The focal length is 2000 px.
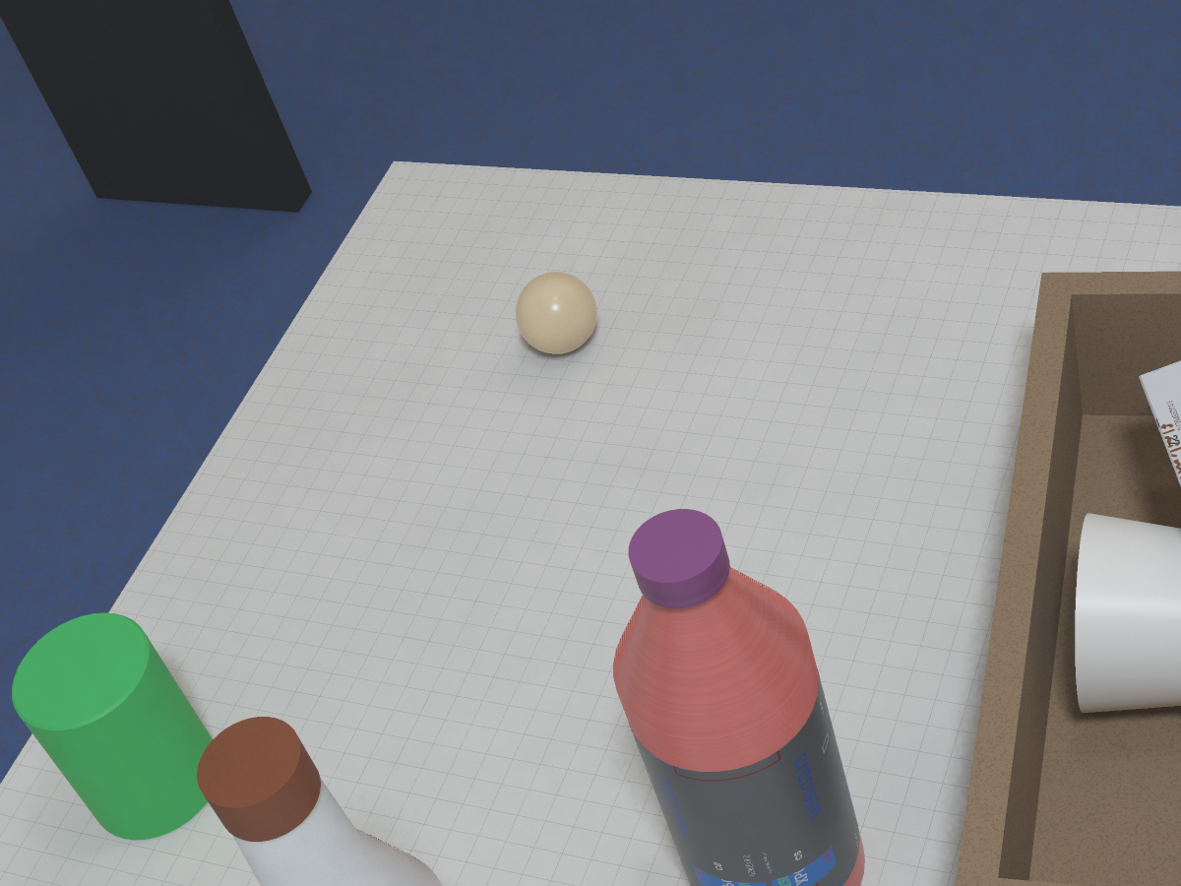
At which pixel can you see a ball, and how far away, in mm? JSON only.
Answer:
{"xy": [556, 312], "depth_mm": 953}

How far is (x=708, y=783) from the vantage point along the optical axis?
2.169ft

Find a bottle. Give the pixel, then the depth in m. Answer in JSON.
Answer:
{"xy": [731, 717], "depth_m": 0.639}

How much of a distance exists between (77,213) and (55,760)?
1.70 m

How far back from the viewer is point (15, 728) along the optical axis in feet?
6.08

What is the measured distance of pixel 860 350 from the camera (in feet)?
3.06

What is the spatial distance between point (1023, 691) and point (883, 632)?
12.6 centimetres

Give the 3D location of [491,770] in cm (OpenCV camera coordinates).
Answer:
(-4.0, 13.4, 81.9)

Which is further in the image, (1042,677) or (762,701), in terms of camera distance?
(1042,677)

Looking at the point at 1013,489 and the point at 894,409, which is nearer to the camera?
the point at 1013,489

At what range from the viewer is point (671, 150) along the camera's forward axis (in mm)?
2214

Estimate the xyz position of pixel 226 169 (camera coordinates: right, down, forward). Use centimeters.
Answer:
(-41.4, -31.1, 228.1)

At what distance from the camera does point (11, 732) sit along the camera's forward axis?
185.0 centimetres

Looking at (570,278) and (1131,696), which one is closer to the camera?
(1131,696)

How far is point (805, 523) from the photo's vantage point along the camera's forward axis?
870 millimetres

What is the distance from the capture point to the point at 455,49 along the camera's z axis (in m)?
2.45

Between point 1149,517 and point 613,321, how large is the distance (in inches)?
11.35

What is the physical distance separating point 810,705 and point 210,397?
1.53m

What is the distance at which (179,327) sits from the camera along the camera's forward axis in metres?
2.21
